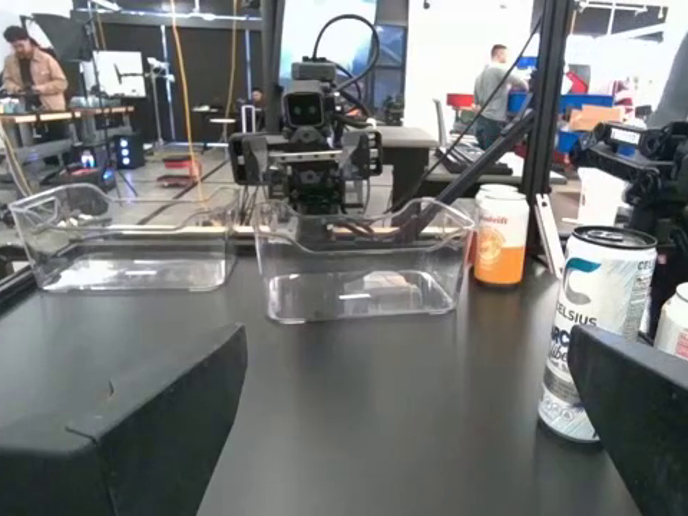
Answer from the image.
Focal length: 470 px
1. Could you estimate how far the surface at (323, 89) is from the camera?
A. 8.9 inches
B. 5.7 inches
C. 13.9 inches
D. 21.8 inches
D. 21.8 inches
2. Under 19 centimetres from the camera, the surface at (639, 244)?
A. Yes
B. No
B. No
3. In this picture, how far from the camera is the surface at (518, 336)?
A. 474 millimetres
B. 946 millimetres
A. 474 millimetres
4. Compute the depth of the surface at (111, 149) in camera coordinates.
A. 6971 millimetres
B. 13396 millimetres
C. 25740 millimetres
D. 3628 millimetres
D. 3628 millimetres
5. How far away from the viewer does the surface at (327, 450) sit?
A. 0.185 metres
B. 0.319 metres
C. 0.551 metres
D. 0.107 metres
B. 0.319 metres
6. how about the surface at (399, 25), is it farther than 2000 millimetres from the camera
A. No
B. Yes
B. Yes
